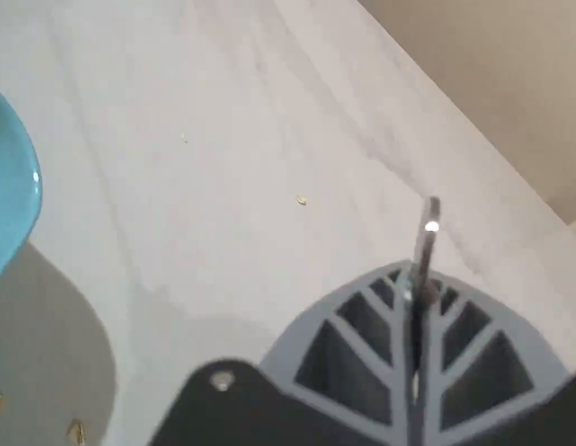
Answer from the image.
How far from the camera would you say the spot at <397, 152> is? 55.2 cm.
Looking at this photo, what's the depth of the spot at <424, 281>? 11.7 cm.
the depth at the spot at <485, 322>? 9.7 cm.
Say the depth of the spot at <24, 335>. 20.9 cm.
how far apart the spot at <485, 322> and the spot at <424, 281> 2.2 cm.
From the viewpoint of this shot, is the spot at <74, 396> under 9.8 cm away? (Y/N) N.
